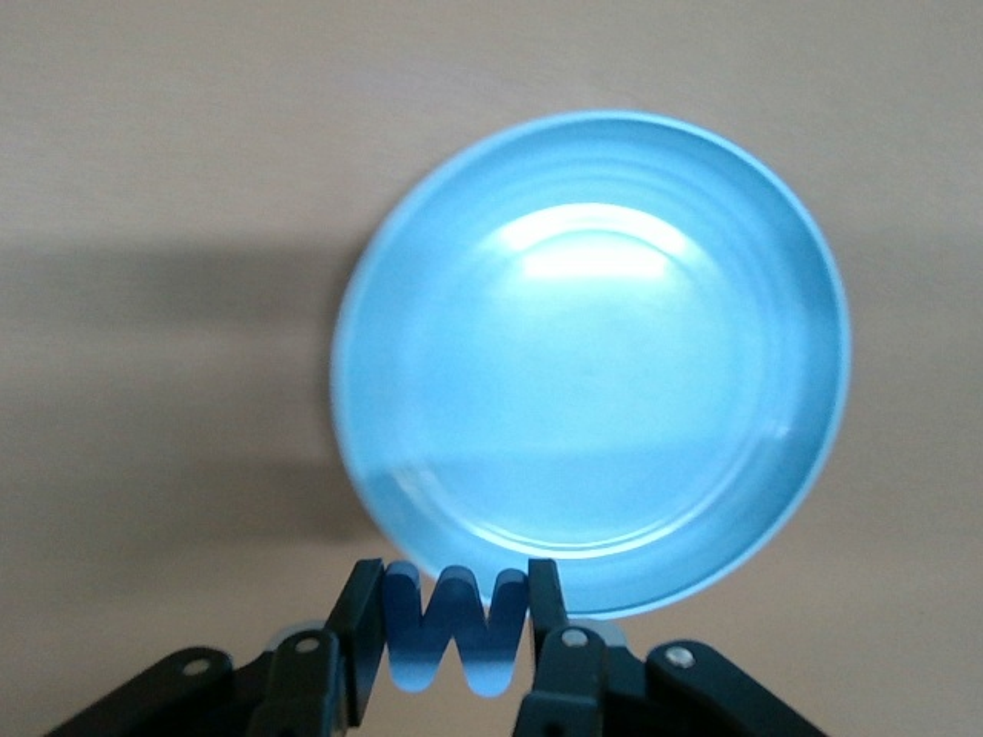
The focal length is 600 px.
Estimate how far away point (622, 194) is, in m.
0.224
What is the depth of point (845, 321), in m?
0.226
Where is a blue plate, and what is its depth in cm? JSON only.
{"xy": [592, 361], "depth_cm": 24.0}
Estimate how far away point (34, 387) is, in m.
0.224
